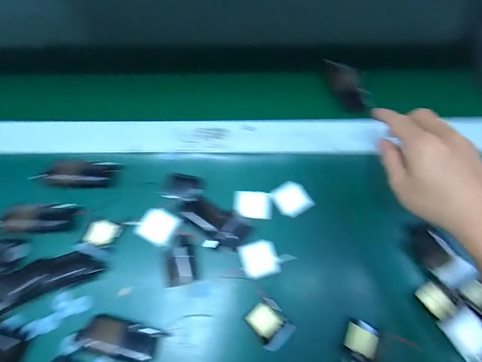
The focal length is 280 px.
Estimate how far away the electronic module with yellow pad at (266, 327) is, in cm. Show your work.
Opposite edges: (254, 305), (285, 343)
Actual size ≈ 5.4 cm
Apparent size = √((285 - 254)² + (343 - 305)²) = 49 px
Depth = focal length · actual size / apparent size = 280 · 5.4 / 49 = 30.9 cm
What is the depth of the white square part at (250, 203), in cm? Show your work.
Opposite edges: (233, 205), (272, 205)
Actual size ≈ 5.0 cm
Apparent size = 272 - 233 = 39 px
Depth = focal length · actual size / apparent size = 280 · 5.0 / 39 = 35.9 cm
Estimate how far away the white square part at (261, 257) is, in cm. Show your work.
Opposite edges: (241, 267), (278, 256)
Actual size ≈ 4.4 cm
Apparent size = √((278 - 241)² + (267 - 256)²) = 39 px
Depth = focal length · actual size / apparent size = 280 · 4.4 / 39 = 31.6 cm
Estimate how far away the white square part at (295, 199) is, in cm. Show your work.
Opposite edges: (282, 183), (301, 213)
Actual size ≈ 4.5 cm
Apparent size = √((301 - 282)² + (213 - 183)²) = 36 px
Depth = focal length · actual size / apparent size = 280 · 4.5 / 36 = 35.0 cm
